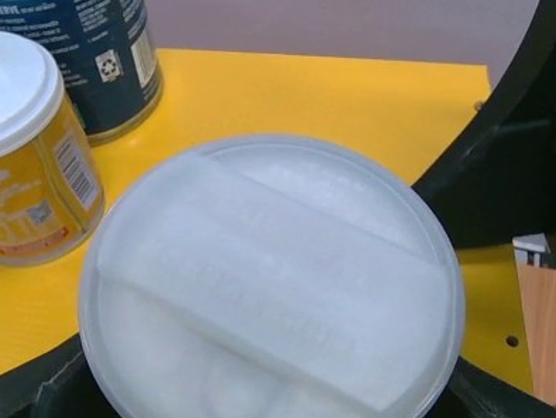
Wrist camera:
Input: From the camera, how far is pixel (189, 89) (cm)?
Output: About 30.9 cm.
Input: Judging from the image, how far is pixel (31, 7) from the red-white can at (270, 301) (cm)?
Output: About 18.6 cm.
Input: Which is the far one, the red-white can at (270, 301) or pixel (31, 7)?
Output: Pixel (31, 7).
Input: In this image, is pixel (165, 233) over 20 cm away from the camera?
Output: No.
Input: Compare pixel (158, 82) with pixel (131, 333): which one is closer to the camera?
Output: Pixel (131, 333).
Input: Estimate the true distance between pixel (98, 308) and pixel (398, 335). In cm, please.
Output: About 5.1 cm.
